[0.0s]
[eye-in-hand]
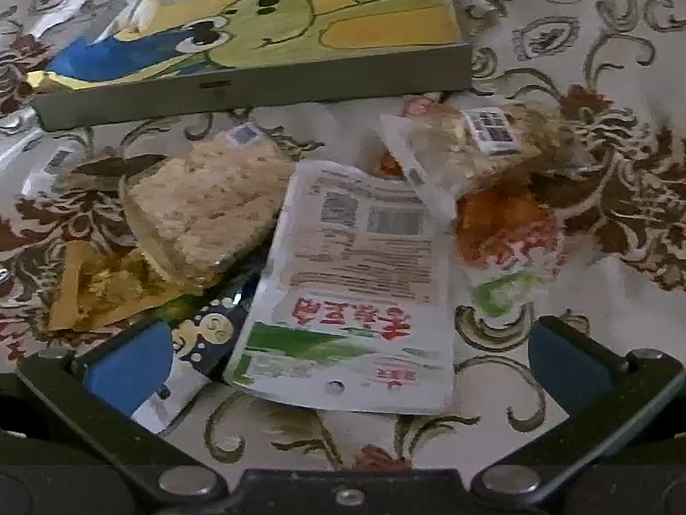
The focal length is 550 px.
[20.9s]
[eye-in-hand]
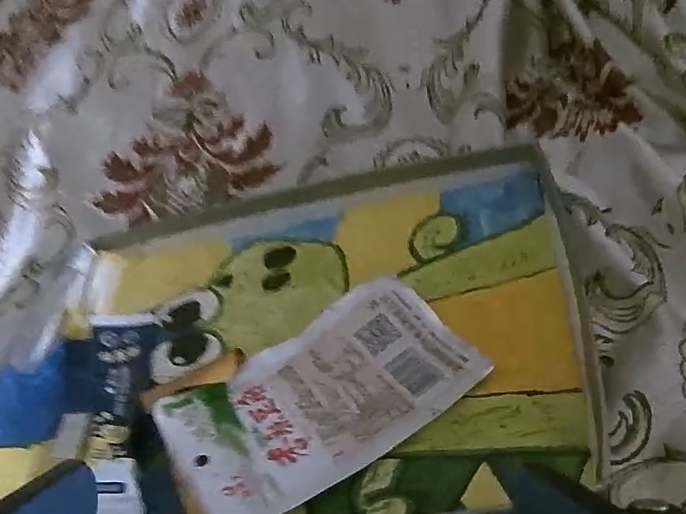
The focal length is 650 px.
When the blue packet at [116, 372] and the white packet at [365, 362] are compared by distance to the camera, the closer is the white packet.
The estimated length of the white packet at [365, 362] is 0.161 metres.
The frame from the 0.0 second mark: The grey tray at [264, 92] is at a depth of 0.392 metres.
